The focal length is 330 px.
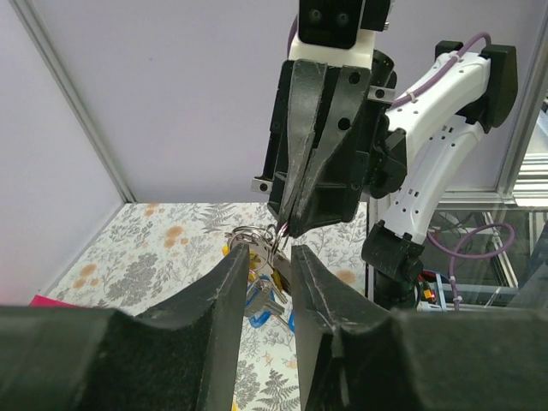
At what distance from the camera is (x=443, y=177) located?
19.00 inches

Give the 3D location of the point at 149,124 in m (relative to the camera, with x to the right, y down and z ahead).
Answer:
(-0.331, -0.223, 0.868)

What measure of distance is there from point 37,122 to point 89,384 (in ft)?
3.070

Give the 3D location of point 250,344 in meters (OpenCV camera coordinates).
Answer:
(-0.044, 0.233, 0.575)

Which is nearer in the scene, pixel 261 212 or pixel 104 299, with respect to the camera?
pixel 104 299

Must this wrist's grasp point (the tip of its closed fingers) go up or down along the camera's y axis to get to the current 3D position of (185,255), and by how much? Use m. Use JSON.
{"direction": "down", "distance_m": 0.088}

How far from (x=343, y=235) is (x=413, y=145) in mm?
391

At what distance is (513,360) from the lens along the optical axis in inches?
1.21

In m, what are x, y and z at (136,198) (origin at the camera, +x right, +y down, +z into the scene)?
(-0.443, -0.037, 1.055)

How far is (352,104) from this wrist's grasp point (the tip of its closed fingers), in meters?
0.110

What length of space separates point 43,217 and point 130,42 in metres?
0.455

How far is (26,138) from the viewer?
0.739 m

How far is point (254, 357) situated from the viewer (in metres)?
0.555

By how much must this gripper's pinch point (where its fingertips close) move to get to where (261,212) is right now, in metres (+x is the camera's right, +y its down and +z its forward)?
(-0.033, -0.011, 0.706)

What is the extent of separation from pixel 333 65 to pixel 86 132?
0.879m

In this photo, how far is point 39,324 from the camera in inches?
1.28

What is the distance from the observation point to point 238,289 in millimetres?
108

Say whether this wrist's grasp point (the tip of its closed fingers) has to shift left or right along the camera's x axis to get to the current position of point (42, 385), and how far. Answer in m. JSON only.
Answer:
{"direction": "left", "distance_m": 0.017}

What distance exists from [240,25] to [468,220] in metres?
0.646

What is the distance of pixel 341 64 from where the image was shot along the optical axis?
223mm

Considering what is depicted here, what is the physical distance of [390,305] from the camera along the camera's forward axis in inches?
22.66

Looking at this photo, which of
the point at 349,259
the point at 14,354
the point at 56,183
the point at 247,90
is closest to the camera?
the point at 14,354

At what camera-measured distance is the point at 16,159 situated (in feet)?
2.357

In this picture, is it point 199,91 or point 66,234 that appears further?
point 66,234

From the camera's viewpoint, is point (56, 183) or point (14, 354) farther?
point (56, 183)

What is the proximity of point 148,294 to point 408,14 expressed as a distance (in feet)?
2.453

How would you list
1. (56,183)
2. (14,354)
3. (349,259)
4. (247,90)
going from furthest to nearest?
1. (56,183)
2. (247,90)
3. (349,259)
4. (14,354)
